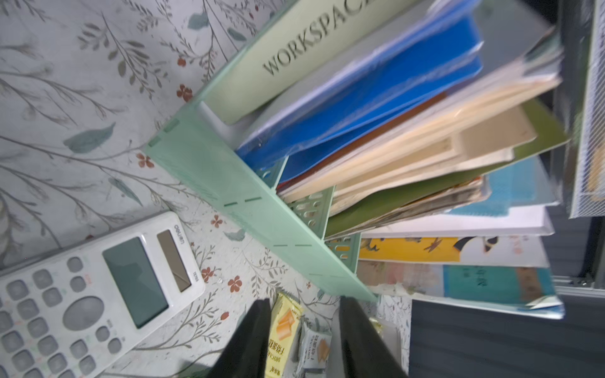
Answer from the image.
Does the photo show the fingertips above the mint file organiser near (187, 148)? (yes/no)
No
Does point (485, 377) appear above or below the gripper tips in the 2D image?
Below
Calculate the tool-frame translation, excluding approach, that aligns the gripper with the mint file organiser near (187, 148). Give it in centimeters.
8.6 cm to the left and 4.1 cm up
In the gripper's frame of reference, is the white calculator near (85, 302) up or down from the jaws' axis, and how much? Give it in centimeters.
3.5 cm down
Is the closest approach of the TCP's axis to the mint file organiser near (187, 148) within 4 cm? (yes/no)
No
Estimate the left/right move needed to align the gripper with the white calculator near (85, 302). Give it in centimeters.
14.0 cm to the left
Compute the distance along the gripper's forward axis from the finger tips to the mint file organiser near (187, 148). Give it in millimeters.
93 mm
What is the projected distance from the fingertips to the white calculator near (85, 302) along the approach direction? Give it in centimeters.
2.8 cm
